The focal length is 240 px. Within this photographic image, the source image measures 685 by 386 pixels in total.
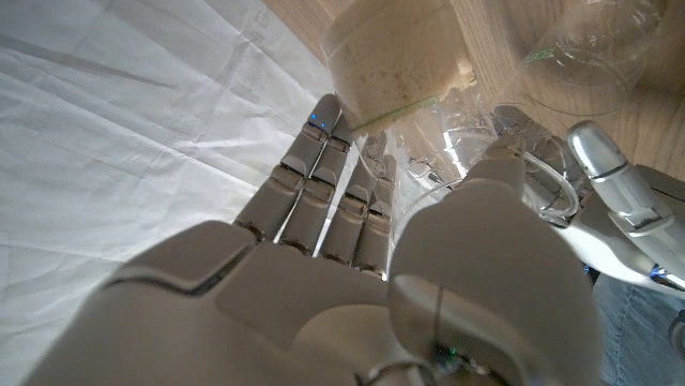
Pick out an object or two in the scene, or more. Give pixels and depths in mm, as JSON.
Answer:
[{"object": "sugar", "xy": [396, 54], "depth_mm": 88}]

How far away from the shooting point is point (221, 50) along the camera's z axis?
0.45m

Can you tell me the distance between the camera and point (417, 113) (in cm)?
9.4

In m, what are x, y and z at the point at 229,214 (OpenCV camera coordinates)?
(-0.275, 0.030, 0.560)

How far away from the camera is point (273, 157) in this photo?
570mm

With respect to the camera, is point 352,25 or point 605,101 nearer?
point 352,25

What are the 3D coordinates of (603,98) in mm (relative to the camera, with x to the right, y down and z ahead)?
(257, -95, 238)

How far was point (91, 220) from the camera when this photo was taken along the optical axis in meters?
0.43

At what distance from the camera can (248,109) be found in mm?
508

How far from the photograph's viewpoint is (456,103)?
0.318ft

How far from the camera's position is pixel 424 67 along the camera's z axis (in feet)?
0.29

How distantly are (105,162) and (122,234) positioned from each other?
13.1cm

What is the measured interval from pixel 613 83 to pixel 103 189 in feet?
2.35

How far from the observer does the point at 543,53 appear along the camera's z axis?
0.763 ft

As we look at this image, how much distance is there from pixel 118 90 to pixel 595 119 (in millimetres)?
673

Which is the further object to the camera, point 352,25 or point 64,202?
point 64,202

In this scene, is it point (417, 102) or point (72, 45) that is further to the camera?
point (72, 45)

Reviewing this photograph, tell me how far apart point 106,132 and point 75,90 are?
6.2 cm
